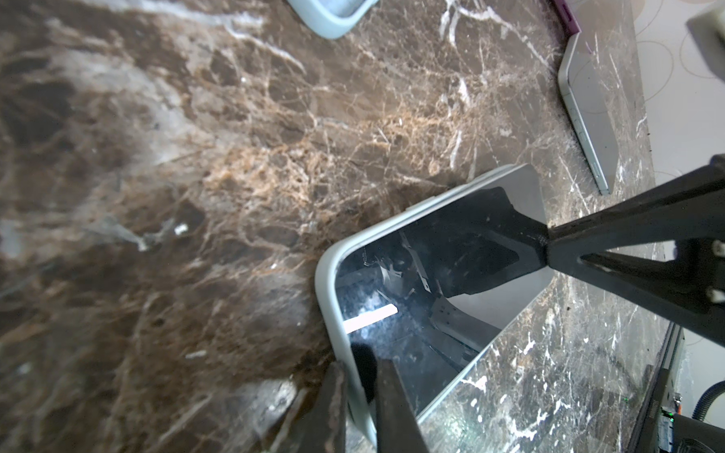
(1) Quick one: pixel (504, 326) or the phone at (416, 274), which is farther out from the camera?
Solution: pixel (504, 326)
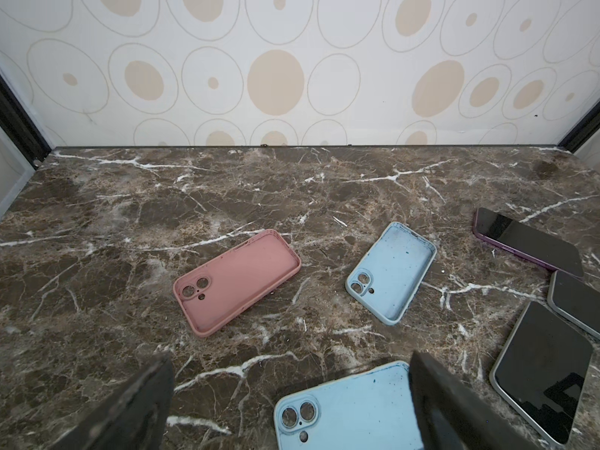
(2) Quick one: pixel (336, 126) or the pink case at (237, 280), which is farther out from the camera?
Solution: pixel (336, 126)
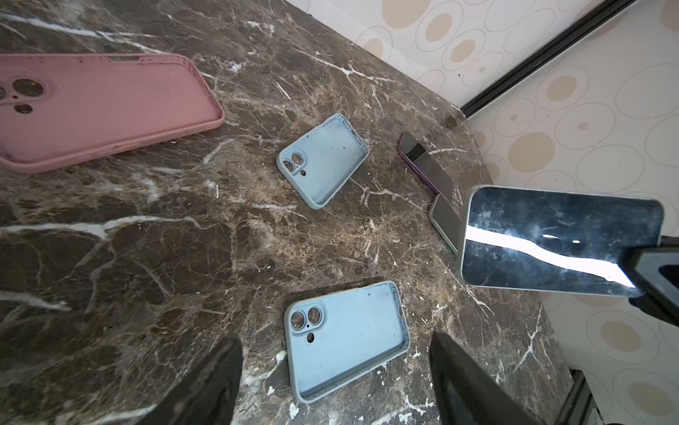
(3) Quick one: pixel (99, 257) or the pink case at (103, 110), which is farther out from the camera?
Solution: the pink case at (103, 110)
